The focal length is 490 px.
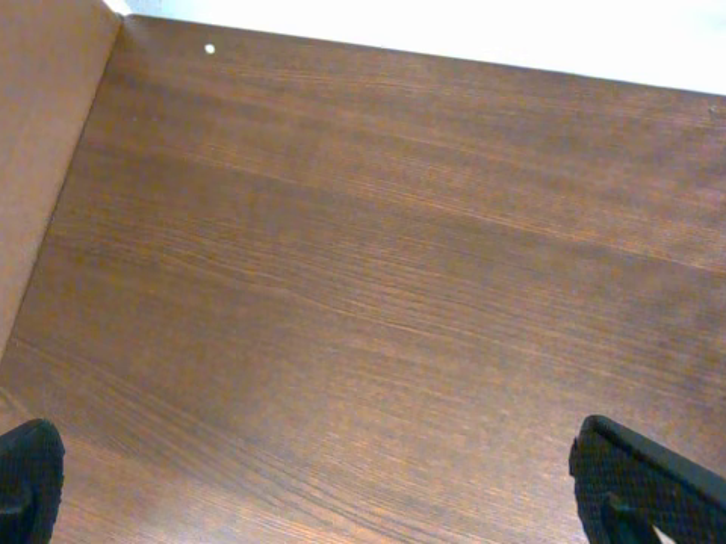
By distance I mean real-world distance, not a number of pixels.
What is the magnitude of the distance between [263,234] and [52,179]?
0.221 m

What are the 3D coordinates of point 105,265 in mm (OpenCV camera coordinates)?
(-246, -7, 453)

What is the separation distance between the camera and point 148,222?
1.501ft

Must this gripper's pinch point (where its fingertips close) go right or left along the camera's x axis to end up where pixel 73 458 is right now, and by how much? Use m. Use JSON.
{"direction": "left", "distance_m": 0.045}

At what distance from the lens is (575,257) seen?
0.416 metres

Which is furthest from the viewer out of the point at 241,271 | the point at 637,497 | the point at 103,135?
the point at 103,135

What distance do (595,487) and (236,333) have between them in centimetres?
37.5

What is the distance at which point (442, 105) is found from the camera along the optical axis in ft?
1.486

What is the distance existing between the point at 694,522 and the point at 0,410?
0.540 metres

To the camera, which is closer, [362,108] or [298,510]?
[298,510]

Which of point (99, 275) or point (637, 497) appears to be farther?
point (99, 275)

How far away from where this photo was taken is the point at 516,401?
1.307 feet

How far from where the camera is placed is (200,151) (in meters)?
0.466

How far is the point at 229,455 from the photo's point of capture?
1.341 ft

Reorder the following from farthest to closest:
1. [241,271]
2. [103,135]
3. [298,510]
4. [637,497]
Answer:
[103,135] > [241,271] > [298,510] > [637,497]

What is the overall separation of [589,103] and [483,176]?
0.113 meters

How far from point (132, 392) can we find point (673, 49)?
52.5 centimetres

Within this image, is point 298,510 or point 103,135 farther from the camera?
point 103,135

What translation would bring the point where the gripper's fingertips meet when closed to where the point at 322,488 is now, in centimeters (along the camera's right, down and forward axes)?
(-2.7, 14.3, 30.2)

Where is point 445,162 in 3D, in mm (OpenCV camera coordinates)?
(72, -98, 442)

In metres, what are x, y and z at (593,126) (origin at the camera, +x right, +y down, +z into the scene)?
(0.199, -0.127, 0.436)

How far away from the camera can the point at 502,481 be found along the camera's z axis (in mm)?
387

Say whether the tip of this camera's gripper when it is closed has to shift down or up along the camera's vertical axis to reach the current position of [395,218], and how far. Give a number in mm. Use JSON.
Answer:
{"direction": "up", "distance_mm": 81}

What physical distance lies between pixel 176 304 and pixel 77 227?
0.437 feet

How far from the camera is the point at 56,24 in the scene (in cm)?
42.7

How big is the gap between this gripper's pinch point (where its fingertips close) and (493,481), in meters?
0.338

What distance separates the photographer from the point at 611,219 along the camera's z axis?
16.51 inches
